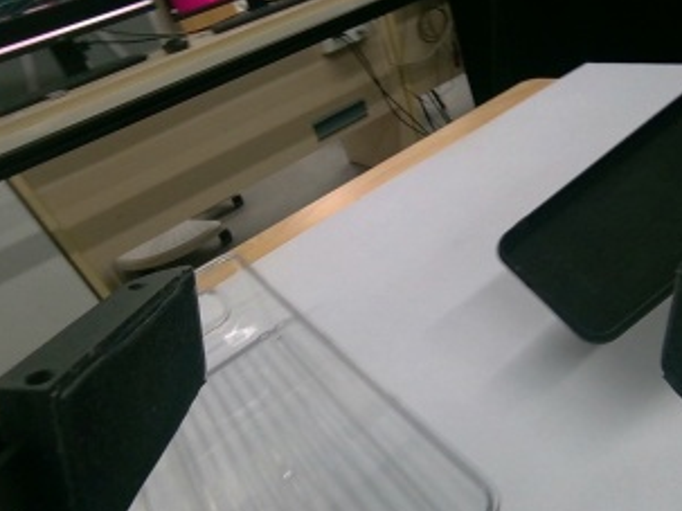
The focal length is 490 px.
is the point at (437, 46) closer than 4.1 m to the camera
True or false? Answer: True
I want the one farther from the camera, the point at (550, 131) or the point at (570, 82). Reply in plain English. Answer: Ranking the point at (550, 131) and the point at (570, 82) by depth, the farther comes out as the point at (570, 82).
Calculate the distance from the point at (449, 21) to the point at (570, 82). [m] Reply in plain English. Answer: Going straight from the point at (449, 21) to the point at (570, 82) covers 1.314 m.
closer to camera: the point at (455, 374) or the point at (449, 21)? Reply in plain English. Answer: Of the point at (449, 21) and the point at (455, 374), the one nearer the lens is the point at (455, 374).
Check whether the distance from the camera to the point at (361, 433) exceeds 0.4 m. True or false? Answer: False
